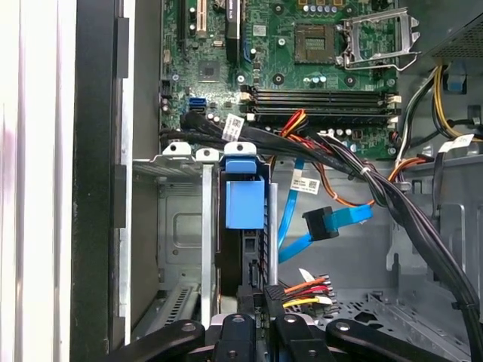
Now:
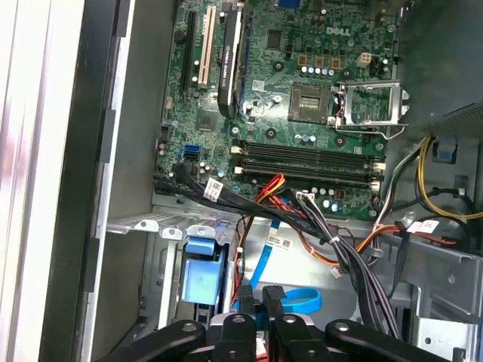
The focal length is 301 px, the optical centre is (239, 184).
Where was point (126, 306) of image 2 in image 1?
[147, 274]
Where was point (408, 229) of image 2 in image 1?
[440, 151]
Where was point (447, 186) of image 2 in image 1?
[461, 117]
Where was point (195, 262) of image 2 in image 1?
[236, 183]
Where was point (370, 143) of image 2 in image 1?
[381, 80]
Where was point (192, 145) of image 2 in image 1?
[196, 97]
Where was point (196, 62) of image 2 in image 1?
[192, 10]
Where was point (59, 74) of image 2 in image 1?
[40, 39]
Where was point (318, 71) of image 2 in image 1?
[320, 9]
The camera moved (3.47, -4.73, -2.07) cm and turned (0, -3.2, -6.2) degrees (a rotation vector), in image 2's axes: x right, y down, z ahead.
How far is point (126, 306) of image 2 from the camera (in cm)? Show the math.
In image 1: (147, 274)
Lens distortion: small
Without the rotation = (147, 274) rotated by (0, 3.2, 6.2) degrees = (156, 263)
Disparity in y = 263 - 306 = -43 px
Pixels from centre = 263 - 184 = 79 px
Depth = (focal length × move down - pixels from centre × move ahead) / disparity = (301 × (-4.73) - 79 × (-2.07)) / (-43) = (-1423.73 - (-163.53)) / (-43) = -1260.2 / (-43) = 29.3 cm
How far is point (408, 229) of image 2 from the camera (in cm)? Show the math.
In image 1: (440, 151)
Lens distortion: small
Without the rotation = (440, 151) rotated by (0, 3.2, 6.2) degrees = (468, 173)
Disparity in x = 468 - 408 = 60 px
Pixels from centre = 468 - 239 = 229 px
Depth = (focal length × move right - pixels from centre × move ahead) / disparity = (301 × 3.47 - 229 × (-2.07)) / 60 = (1044.47 - (-474.03)) / 60 = 1518.5 / 60 = 25.3 cm
